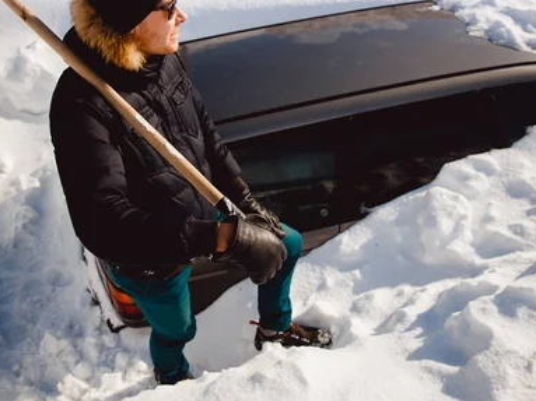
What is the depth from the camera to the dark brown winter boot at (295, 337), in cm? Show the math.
Opposite edges: (254, 336), (332, 336)
Actual span across the view ~ 35.0 cm
Apparent span = 332 - 254 = 78 px
Focal length ~ 520 px
Depth = focal length * actual span / apparent span = 520 * 35.0 / 78 = 233.3 cm
